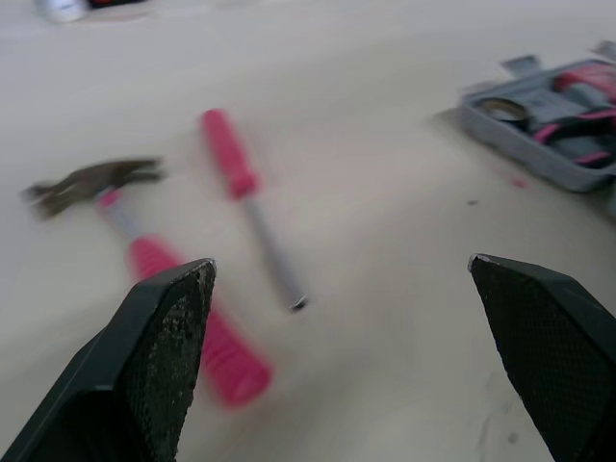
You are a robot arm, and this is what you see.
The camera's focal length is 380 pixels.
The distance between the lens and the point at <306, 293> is 7.1 inches.
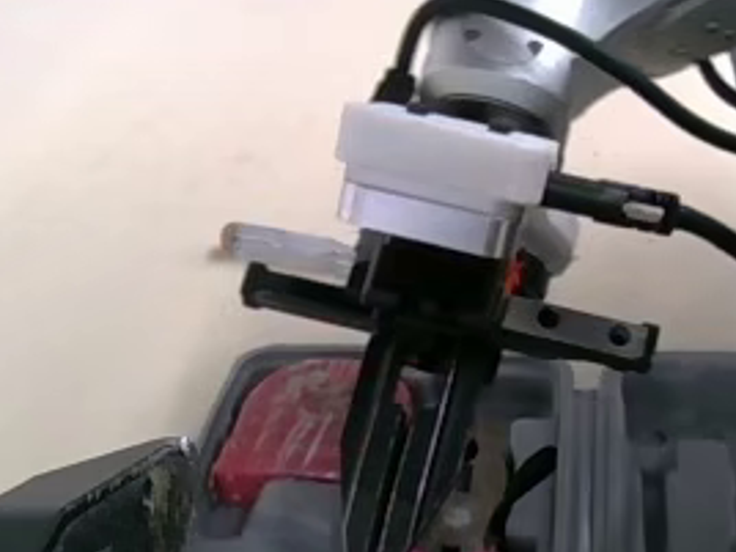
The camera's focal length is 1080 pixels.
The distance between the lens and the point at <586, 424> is 13.2 inches.
